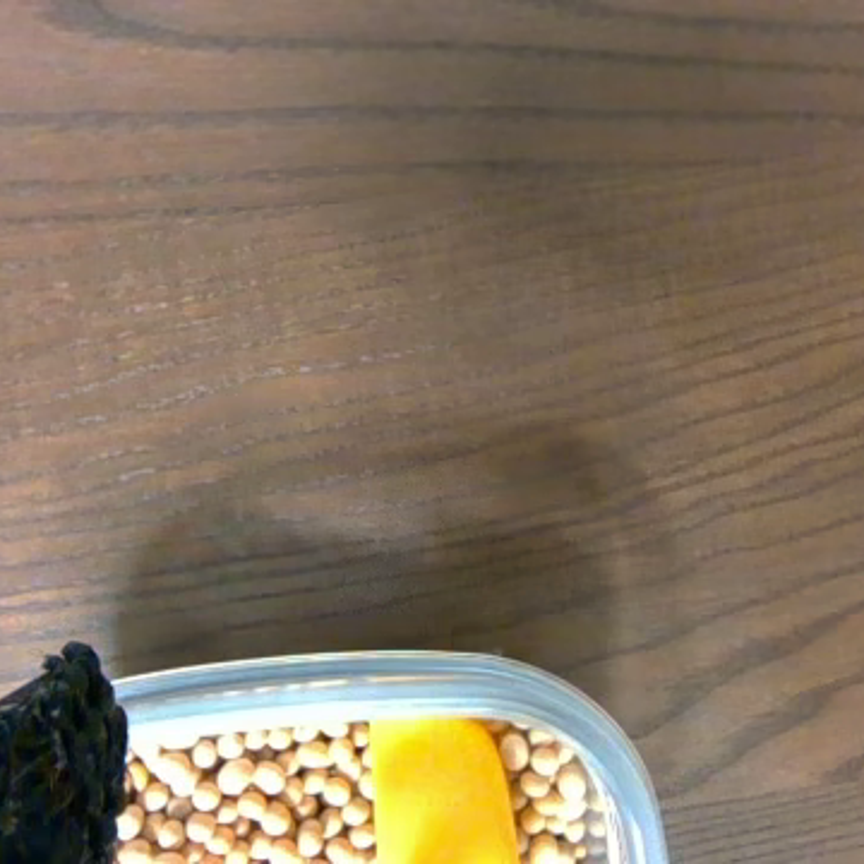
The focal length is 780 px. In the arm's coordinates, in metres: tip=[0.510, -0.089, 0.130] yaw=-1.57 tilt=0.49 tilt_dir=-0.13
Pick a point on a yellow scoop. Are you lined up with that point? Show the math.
Yellow scoop: pixel (440, 783)
Going straight down, the gripper lands at: (455, 571)
Offset right in the image ~ -0.004 m
Offset up in the image ~ -0.037 m
Image right, in the arm's axes = (cos(yaw), sin(yaw)) = (cos(-1.57), sin(-1.57)) = (0.001, -1.000)
Image up, in the arm's axes = (-sin(yaw), cos(yaw)) = (1.000, 0.001)
Move = offset right * image right + offset up * image up = -0.004 * (0.001, -1.000) + (-0.037) * (1.000, 0.001) = (-0.037, 0.004) m
Goal = tip + move = (0.510, -0.089) + (-0.037, 0.004) = (0.473, -0.085) m
Distance to move = sqrt((-0.037)**2 + 0.004**2) = 0.037 m
Lined up (within 0.02 m)? 0.037 >= 0.02, so no
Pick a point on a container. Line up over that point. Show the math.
Container: pixel (366, 685)
Going straight down, the gripper lands at: (455, 571)
Offset right in the image ~ -0.020 m
Offset up in the image ~ -0.014 m
Image right, in the arm's axes = (cos(yaw), sin(yaw)) = (cos(-1.57), sin(-1.57)) = (0.001, -1.000)
Image up, in the arm's axes = (-sin(yaw), cos(yaw)) = (1.000, 0.001)
Move = offset right * image right + offset up * image up = -0.020 * (0.001, -1.000) + (-0.014) * (1.000, 0.001) = (-0.014, 0.020) m
Goal = tip + move = (0.510, -0.089) + (-0.014, 0.020) = (0.496, -0.069) m
Distance to move = sqrt((-0.014)**2 + 0.020**2) = 0.024 m
Lined up before moving (within 0.02 m)? 0.024 >= 0.02, so no
